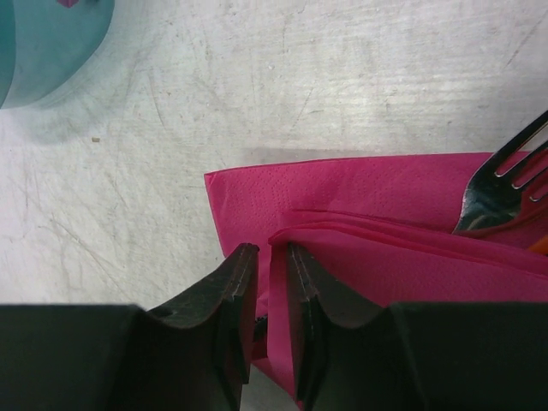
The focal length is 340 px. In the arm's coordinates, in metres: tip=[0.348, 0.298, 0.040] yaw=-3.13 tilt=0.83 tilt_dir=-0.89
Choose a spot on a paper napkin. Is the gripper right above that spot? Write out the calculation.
Paper napkin: at (368, 205)
Spot straight below the gripper: (267, 245)
Error right in the picture ≈ 0.037 m
Error up in the picture ≈ 0.020 m
Picture right, in the arm's axes = (cos(yaw), sin(yaw)) = (cos(-3.13), sin(-3.13)) = (-1.000, -0.012)
Picture up, in the arm's axes = (-sin(yaw), cos(yaw)) = (0.012, -1.000)
Move = error right · picture right + error up · picture up = 0.037 · (-1.000, -0.012) + 0.020 · (0.012, -1.000) = (-0.037, -0.020) m
Target = tip + move = (0.348, 0.298) + (-0.037, -0.020) = (0.311, 0.278) m
Distance to move = √((-0.037)² + (-0.020)²) = 0.042 m
Lined up (within 0.02 m)? 0.042 ≥ 0.02, so no
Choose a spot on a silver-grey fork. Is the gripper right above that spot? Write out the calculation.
Silver-grey fork: at (501, 193)
Spot straight below the gripper: (267, 245)
Error right in the picture ≈ 0.083 m
Error up in the picture ≈ 0.030 m
Picture right, in the arm's axes = (cos(yaw), sin(yaw)) = (cos(-3.13), sin(-3.13)) = (-1.000, -0.012)
Picture up, in the arm's axes = (-sin(yaw), cos(yaw)) = (0.012, -1.000)
Move = error right · picture right + error up · picture up = 0.083 · (-1.000, -0.012) + 0.030 · (0.012, -1.000) = (-0.083, -0.031) m
Target = tip + move = (0.348, 0.298) + (-0.083, -0.031) = (0.265, 0.267) m
Distance to move = √((-0.083)² + (-0.031)²) = 0.089 m
Lined up (within 0.02 m)? 0.089 ≥ 0.02, so no
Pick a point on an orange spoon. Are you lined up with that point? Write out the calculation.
Orange spoon: at (543, 247)
Spot straight below the gripper: (267, 245)
Error right in the picture ≈ 0.098 m
Error up in the picture ≈ 0.013 m
Picture right, in the arm's axes = (cos(yaw), sin(yaw)) = (cos(-3.13), sin(-3.13)) = (-1.000, -0.012)
Picture up, in the arm's axes = (-sin(yaw), cos(yaw)) = (0.012, -1.000)
Move = error right · picture right + error up · picture up = 0.098 · (-1.000, -0.012) + 0.013 · (0.012, -1.000) = (-0.098, -0.014) m
Target = tip + move = (0.348, 0.298) + (-0.098, -0.014) = (0.250, 0.284) m
Distance to move = √((-0.098)² + (-0.014)²) = 0.099 m
Lined up (within 0.02 m)? 0.099 ≥ 0.02, so no
